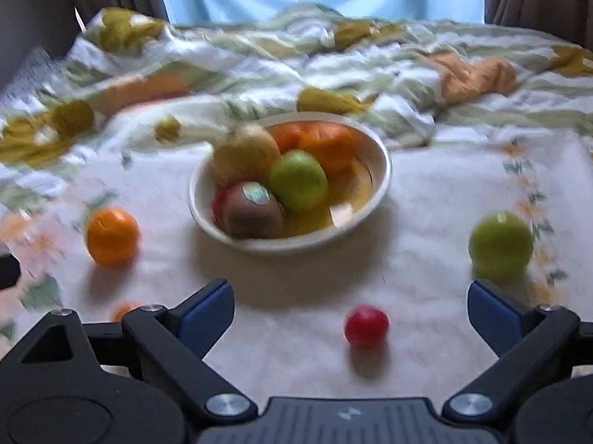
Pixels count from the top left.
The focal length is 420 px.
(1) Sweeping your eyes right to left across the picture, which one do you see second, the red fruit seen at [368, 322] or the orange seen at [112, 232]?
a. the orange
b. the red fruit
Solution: a
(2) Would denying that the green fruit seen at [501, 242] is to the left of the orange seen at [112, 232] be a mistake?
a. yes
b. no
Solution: b
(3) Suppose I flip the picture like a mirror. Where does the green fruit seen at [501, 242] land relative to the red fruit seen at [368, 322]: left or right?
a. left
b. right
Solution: a
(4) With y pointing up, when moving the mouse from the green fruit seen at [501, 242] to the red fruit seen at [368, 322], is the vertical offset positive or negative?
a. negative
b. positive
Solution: a
